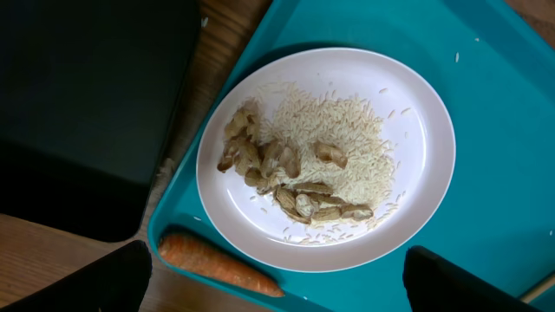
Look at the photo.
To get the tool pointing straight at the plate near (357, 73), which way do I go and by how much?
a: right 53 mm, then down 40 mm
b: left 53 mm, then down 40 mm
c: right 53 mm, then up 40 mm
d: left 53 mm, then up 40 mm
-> c
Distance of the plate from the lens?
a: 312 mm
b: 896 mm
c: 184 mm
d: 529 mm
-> c
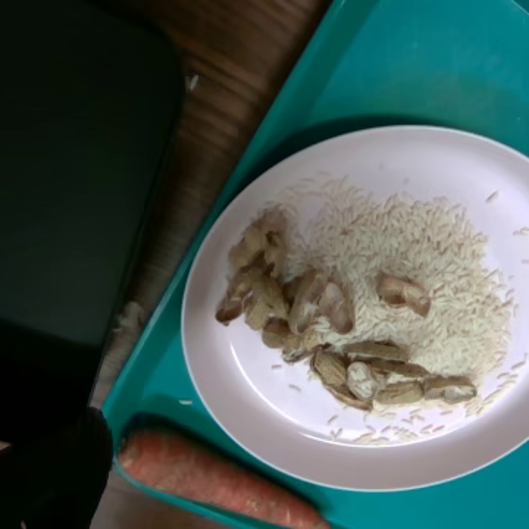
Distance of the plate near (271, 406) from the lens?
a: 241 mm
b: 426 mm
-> a
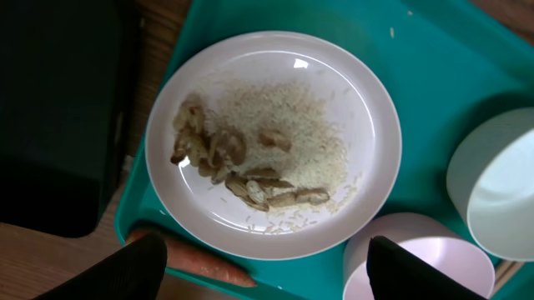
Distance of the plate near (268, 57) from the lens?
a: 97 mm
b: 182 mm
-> b
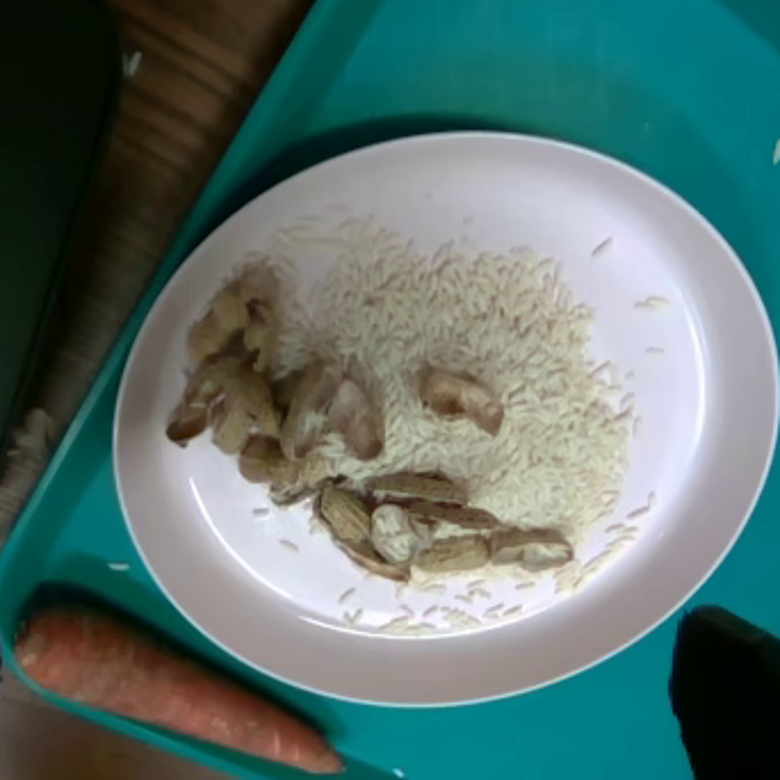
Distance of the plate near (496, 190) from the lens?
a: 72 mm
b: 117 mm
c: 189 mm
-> c
